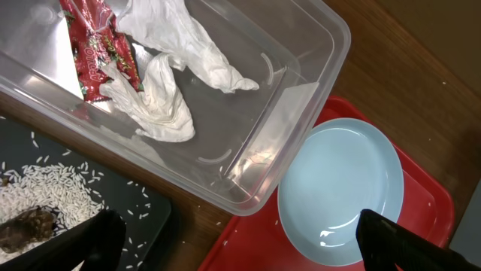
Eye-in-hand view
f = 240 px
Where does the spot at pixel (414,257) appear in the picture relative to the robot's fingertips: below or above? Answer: below
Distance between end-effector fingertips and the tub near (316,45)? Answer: 8.0 inches
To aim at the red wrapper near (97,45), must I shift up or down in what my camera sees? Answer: up
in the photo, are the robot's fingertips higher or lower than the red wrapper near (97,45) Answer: lower
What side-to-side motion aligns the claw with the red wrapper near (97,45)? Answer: left 5.5 inches
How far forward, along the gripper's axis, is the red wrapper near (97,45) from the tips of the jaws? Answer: 7.1 inches
